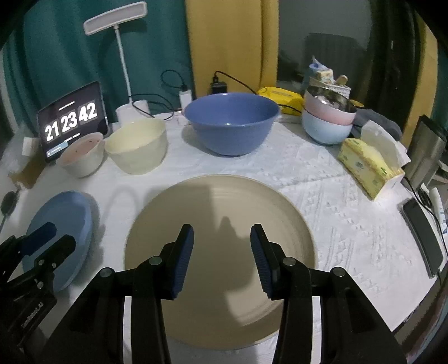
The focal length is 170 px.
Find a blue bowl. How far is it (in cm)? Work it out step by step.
Pixel: (229, 133)
Edges: (191, 124), (272, 124)
Span in the image = 272 − 191 = 81 px
Actual span ≈ 11.9 cm
Distance from the camera = focal length × actual span / span in the image = 170 × 11.9 / 81 = 25.0 cm
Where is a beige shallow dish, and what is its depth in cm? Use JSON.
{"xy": [223, 308], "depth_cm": 13.5}
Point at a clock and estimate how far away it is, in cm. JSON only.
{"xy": [87, 118], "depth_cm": 35.0}
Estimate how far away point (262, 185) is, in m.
0.208
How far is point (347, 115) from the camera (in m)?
0.235
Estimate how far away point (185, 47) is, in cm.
35.5
